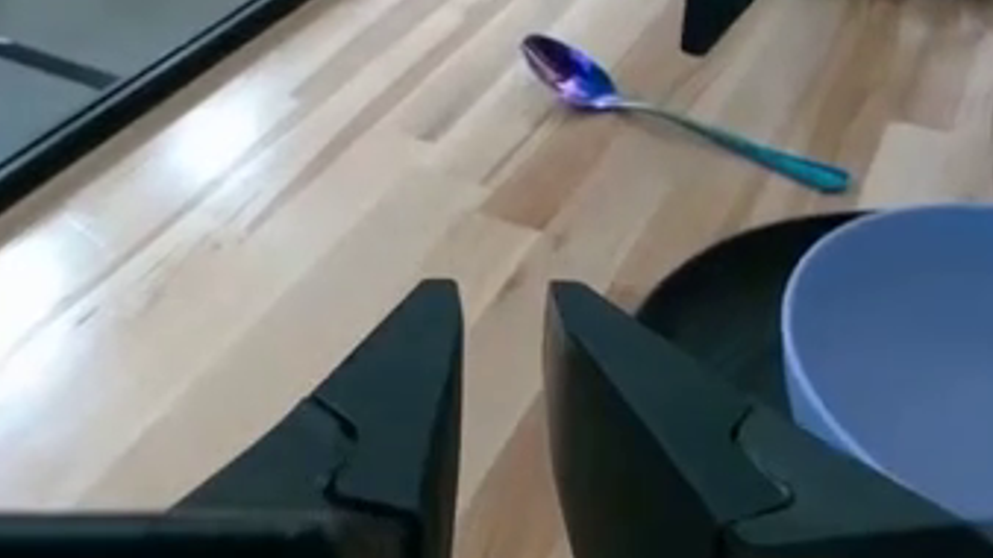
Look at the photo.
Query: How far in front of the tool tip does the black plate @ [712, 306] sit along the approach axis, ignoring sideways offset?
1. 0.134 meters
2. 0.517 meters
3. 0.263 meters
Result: 3.
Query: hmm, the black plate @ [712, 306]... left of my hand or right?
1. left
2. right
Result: 2.
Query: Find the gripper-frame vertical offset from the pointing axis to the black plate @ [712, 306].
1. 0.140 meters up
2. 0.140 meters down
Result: 2.
